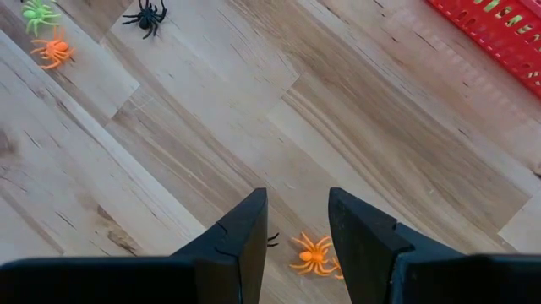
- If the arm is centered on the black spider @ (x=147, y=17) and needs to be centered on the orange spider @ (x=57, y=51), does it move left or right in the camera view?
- left
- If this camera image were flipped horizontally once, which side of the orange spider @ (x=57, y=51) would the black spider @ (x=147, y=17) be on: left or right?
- left
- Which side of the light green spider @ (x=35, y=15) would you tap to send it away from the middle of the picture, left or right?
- right
